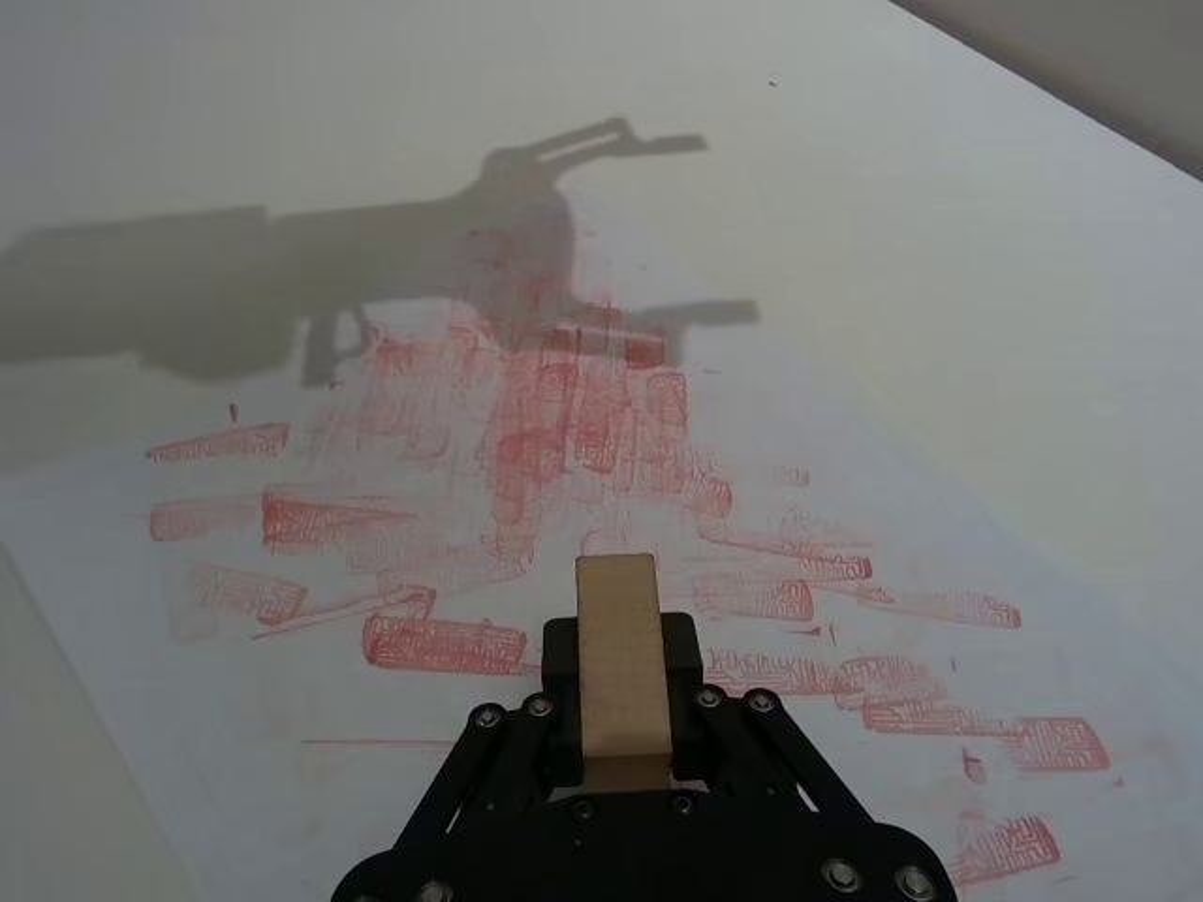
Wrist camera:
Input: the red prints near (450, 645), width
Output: ~1.3 centimetres.
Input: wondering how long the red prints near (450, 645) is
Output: ~4.2 centimetres.
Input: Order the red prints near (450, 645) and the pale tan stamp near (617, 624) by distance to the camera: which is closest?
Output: The pale tan stamp.
